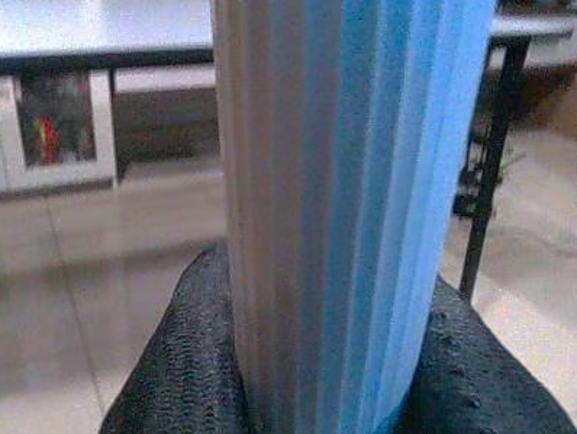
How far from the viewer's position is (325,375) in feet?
0.199

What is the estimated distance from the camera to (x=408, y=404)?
0.230ft

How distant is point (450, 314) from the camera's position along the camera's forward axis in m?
0.074

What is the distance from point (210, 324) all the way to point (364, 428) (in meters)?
0.021

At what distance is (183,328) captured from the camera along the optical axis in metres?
0.070

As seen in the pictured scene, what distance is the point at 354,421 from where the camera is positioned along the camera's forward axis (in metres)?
0.065

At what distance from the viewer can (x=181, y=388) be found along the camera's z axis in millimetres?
63

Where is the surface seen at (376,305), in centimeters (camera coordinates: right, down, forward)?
(0.8, 0.8, 5.7)

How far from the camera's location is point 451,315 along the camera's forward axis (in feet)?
0.242

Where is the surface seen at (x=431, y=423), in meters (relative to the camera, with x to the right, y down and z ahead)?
(0.015, 0.022, 0.065)

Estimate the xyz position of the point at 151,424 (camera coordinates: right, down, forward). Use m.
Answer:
(-0.014, 0.021, 0.059)

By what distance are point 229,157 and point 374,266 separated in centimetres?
1.7

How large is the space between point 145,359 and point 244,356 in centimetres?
1.3

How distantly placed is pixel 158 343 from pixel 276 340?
0.017 metres

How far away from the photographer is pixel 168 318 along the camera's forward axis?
74mm

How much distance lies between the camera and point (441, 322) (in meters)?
0.072
